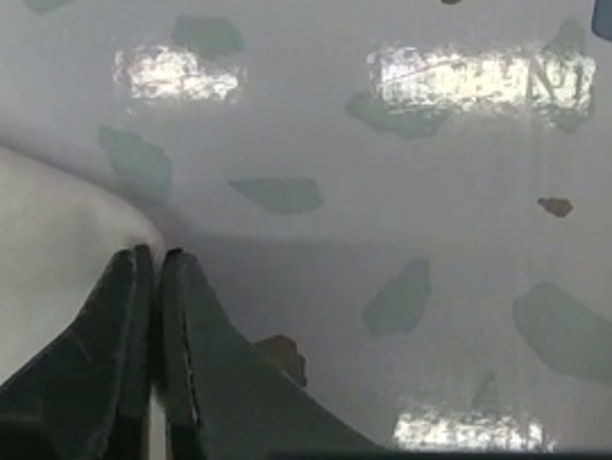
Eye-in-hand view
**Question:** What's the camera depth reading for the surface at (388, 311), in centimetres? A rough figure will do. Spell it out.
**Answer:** Fifteen centimetres.

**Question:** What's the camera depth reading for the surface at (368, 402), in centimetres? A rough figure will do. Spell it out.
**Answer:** Sixteen centimetres.

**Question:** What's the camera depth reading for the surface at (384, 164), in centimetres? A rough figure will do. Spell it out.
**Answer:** Fifteen centimetres.

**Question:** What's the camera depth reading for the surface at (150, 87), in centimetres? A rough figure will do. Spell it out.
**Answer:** Fifteen centimetres.

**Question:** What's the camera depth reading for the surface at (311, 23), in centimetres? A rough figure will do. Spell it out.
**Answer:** Fourteen centimetres.

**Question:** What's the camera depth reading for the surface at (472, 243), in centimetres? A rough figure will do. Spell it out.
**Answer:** Fifteen centimetres.

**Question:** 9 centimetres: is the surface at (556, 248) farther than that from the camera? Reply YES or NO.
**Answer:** YES.

